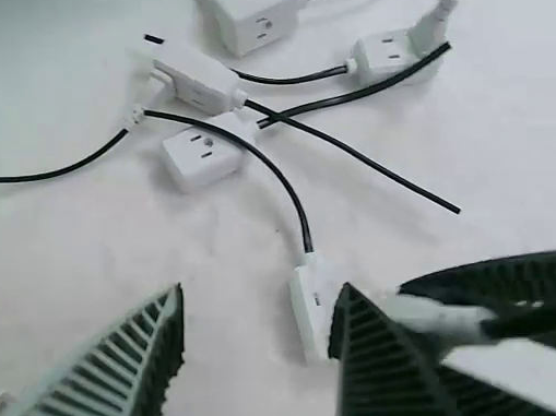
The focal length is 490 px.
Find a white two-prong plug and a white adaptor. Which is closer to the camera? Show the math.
White two-prong plug: pixel (310, 302), depth: about 25.4 cm
White adaptor: pixel (190, 73), depth: about 28.4 cm
Comparison: 25.4 < 28.4
Closer to the camera: white two-prong plug
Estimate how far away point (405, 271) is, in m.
0.268
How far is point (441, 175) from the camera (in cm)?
28.9
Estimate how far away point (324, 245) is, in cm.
27.4
